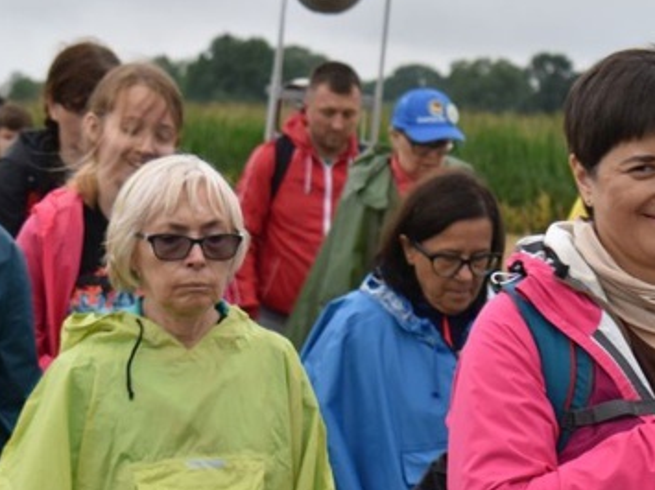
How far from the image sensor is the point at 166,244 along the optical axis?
14.9ft

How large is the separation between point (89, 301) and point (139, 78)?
0.71 meters

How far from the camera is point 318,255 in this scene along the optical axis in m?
8.14

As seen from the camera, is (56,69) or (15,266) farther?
(56,69)

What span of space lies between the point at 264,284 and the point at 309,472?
14.2 ft

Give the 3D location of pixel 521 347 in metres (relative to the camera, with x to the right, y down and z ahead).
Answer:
(0.31, 0.17, 3.28)

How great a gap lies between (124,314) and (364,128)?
36.1ft

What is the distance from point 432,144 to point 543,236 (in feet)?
17.0

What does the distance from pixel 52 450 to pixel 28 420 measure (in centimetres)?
15

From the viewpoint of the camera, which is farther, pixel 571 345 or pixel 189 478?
pixel 189 478

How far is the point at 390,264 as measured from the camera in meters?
5.53

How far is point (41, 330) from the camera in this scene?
6107 mm

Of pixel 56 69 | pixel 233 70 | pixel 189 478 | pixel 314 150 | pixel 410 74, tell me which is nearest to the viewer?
pixel 189 478

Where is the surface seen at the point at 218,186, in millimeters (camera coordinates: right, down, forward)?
(-246, -131, 4625)

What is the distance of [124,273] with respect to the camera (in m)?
4.65

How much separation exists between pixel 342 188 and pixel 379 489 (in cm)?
351

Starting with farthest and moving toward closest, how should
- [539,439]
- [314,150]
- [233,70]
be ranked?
[233,70], [314,150], [539,439]

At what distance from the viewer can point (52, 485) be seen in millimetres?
4262

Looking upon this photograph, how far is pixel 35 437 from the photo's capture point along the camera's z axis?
14.1ft

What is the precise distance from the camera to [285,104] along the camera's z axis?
12585 mm

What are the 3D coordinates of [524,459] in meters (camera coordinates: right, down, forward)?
(0.31, 0.34, 3.22)

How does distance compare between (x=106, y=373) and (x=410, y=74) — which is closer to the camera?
(x=106, y=373)

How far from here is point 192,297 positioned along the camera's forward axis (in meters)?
4.51
